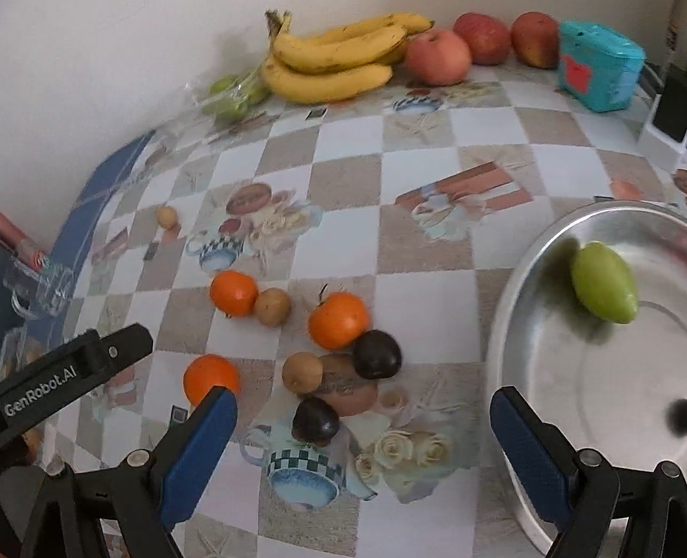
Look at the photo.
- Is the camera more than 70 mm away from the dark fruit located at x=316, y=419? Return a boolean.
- True
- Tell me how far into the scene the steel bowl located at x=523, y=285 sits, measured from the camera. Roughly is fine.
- 153 mm.
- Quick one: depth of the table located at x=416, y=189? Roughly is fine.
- 243 mm.
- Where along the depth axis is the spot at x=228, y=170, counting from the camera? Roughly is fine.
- 337 mm.
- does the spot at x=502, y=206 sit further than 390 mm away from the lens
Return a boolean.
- False
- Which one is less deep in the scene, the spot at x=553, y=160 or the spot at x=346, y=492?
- The spot at x=346, y=492.
